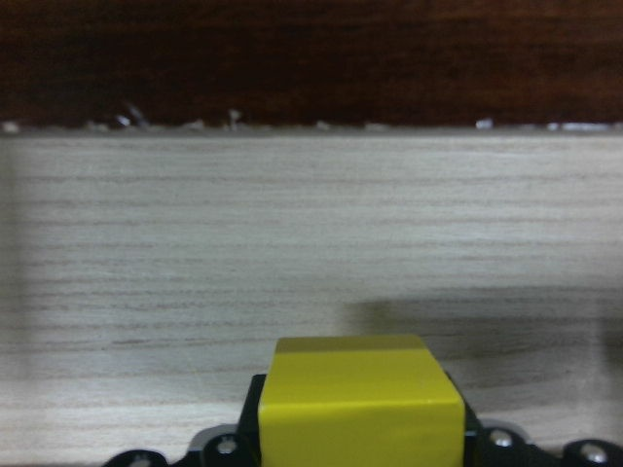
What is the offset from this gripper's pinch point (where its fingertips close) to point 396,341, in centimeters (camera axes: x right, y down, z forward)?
(1.6, -2.2, -0.7)

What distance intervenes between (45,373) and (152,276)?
58mm

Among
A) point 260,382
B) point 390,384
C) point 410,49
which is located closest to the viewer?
point 390,384

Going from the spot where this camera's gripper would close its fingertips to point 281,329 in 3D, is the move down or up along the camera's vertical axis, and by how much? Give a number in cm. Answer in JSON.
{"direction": "up", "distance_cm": 2.0}

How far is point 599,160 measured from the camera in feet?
0.58

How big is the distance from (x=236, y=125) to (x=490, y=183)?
0.10 m

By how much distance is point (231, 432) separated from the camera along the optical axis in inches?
4.72

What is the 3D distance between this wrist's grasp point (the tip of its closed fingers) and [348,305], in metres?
0.04

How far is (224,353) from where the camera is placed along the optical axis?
7.12 inches

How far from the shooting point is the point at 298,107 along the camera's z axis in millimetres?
175

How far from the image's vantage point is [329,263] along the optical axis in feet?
0.59

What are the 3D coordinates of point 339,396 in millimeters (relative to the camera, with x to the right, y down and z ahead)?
(6, 43, 119)

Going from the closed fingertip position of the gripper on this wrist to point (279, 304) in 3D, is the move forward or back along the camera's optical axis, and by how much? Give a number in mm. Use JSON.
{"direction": "forward", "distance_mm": 19}

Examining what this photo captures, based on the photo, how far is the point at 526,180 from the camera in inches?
7.03

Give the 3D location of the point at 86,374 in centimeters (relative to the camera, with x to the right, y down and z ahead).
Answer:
(-9.1, 5.6, 17.9)

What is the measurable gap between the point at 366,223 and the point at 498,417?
102mm

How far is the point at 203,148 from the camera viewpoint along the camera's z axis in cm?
17.1

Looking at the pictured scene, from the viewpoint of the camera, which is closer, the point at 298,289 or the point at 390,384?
the point at 390,384

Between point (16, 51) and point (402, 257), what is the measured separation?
16.4 cm

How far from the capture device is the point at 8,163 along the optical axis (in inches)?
6.66

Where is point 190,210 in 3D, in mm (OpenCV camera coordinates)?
(-48, -9, 174)

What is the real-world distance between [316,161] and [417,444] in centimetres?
10.4

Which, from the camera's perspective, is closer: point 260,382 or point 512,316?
point 260,382

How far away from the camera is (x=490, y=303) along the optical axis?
0.18 metres

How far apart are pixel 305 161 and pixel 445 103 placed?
0.197 ft

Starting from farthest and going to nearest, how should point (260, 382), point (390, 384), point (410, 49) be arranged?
point (410, 49) > point (260, 382) > point (390, 384)

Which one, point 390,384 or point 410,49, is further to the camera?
point 410,49
